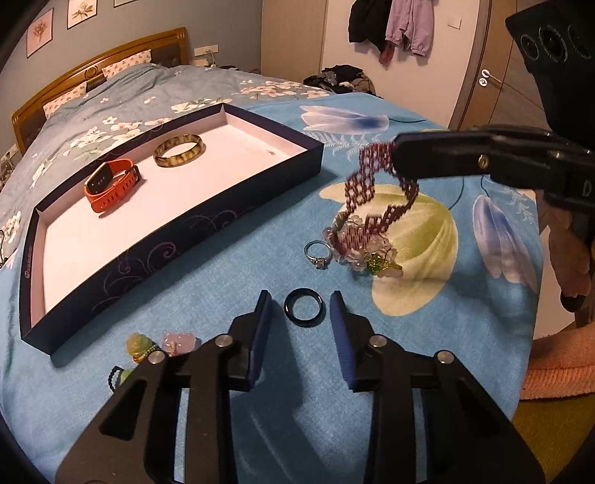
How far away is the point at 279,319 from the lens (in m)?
0.12

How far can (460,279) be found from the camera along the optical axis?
14.4cm

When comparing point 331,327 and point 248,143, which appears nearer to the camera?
point 331,327

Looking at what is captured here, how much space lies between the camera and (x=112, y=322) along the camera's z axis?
104mm

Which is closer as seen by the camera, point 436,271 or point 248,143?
point 436,271

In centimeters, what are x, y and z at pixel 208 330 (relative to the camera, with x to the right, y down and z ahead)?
(-5.1, 5.0, 11.4)

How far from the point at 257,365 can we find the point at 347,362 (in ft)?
0.11

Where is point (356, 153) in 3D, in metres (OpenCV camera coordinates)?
(0.064, -0.100, 0.245)

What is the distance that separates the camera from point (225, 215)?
0.506 ft

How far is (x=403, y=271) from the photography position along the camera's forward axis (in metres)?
0.15

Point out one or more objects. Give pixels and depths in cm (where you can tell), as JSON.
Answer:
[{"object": "silver ring", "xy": [317, 254]}, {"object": "dark ring", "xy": [304, 307]}, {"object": "blue floral bedspread", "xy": [427, 119], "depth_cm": 38.1}, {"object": "beaded purple bracelet", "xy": [376, 186]}]

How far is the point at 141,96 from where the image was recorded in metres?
0.78

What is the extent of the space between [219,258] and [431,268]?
151 millimetres

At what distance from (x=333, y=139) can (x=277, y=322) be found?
0.752 ft

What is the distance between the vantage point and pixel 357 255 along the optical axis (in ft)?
0.45

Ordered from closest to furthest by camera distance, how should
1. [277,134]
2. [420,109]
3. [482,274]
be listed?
[482,274]
[277,134]
[420,109]

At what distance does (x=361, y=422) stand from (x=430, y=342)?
6.4cm

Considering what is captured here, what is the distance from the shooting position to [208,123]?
263 millimetres
